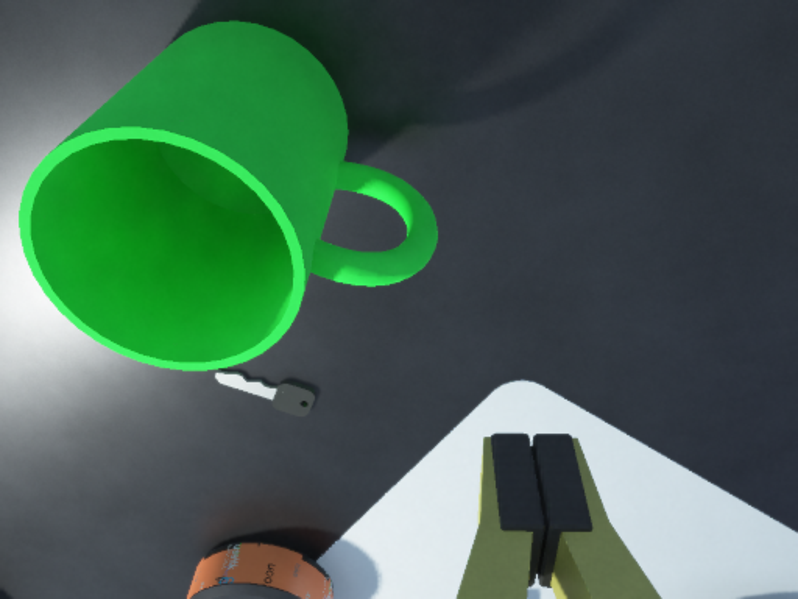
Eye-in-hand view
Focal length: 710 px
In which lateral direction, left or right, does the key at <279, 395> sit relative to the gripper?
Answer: Left
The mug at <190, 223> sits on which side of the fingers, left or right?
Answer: Left
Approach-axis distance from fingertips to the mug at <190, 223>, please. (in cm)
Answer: 13.8 cm
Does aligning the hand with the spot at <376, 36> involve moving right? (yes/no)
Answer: No
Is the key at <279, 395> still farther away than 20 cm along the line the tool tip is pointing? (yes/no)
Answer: No
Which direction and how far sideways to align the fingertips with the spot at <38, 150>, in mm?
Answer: 172 mm left
